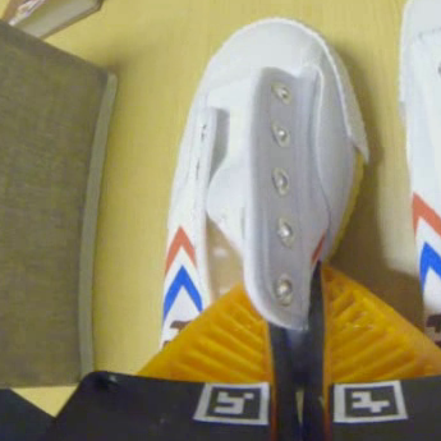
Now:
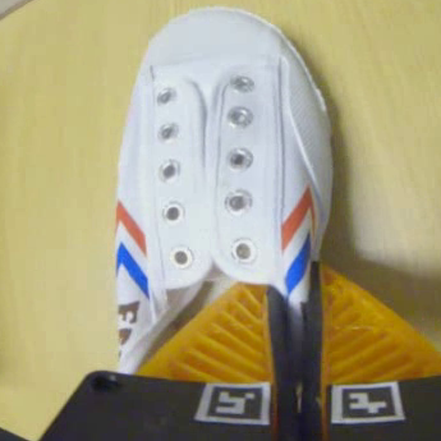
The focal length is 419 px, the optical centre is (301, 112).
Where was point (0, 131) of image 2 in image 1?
[159, 84]
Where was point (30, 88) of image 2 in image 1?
[210, 37]
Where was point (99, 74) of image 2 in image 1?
[314, 23]
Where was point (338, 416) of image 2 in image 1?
on the gripper
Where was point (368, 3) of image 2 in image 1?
out of view
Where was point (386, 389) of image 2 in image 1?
on the gripper
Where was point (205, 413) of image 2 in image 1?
on the gripper
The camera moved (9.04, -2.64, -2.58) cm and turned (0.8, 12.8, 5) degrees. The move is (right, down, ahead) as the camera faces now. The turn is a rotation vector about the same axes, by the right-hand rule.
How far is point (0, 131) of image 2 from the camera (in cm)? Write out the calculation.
Same point in image 1: (159, 84)
Lens distortion: too large to triangulate
Depth by eye ≈ 28.4 cm
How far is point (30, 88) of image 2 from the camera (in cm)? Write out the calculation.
Same point in image 1: (210, 37)
Lens distortion: too large to triangulate
Depth by eye ≈ 29.0 cm
